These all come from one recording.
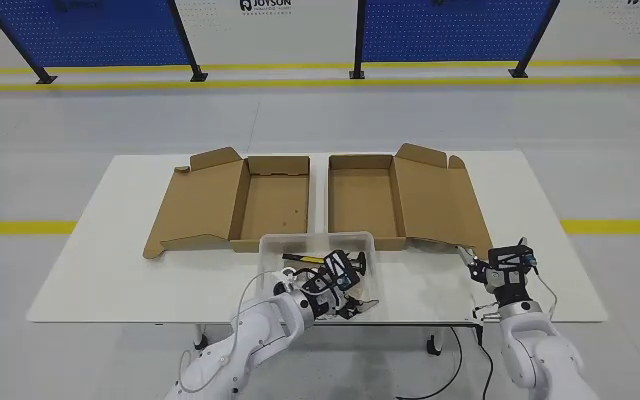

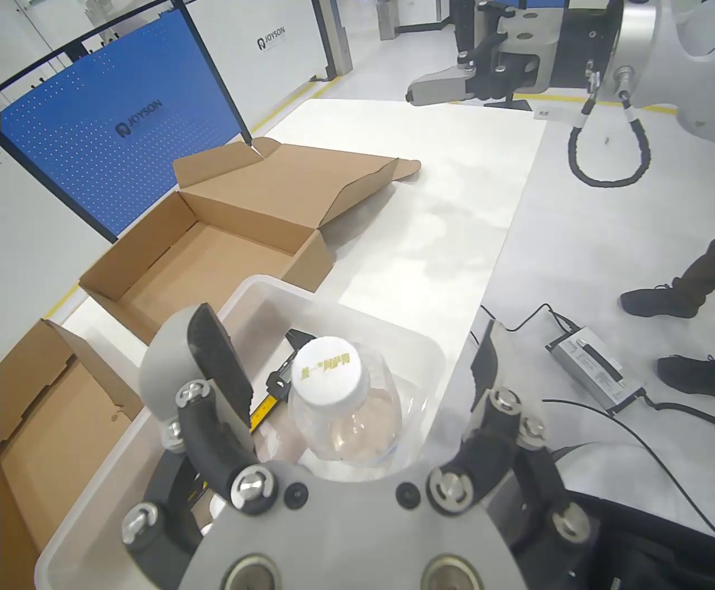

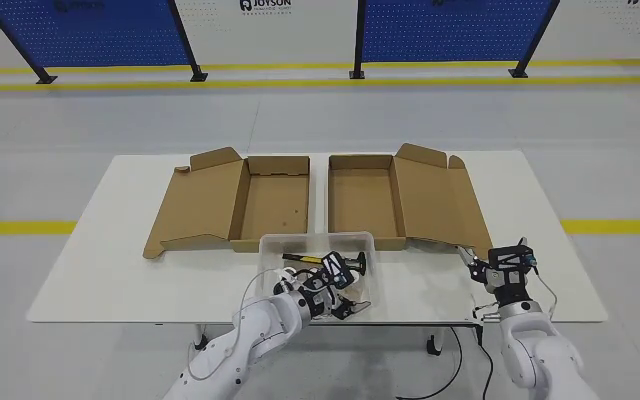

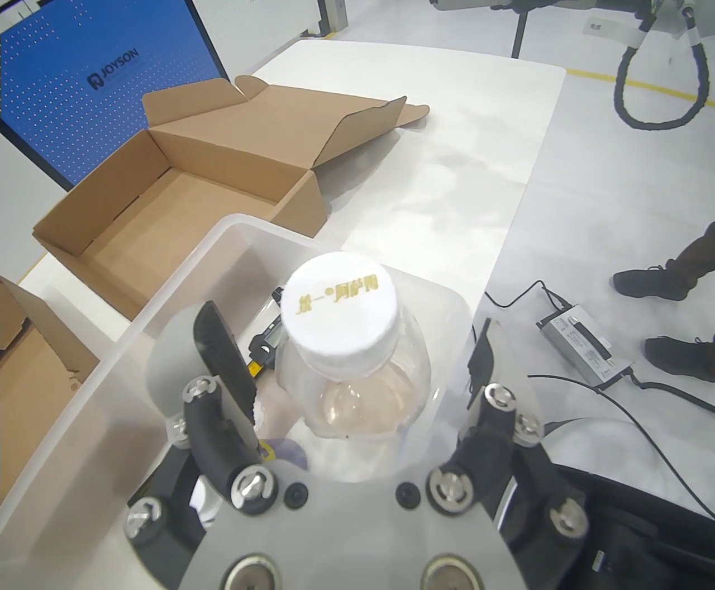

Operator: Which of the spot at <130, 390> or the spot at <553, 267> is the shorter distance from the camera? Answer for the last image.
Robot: The spot at <130, 390>
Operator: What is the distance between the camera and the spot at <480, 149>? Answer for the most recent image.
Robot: 13.9 inches
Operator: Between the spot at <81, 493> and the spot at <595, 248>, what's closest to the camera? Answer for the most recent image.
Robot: The spot at <81, 493>
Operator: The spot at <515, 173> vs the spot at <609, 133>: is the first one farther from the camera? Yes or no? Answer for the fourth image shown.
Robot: No
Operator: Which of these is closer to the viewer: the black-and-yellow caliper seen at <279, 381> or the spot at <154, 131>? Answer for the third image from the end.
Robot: The black-and-yellow caliper seen at <279, 381>
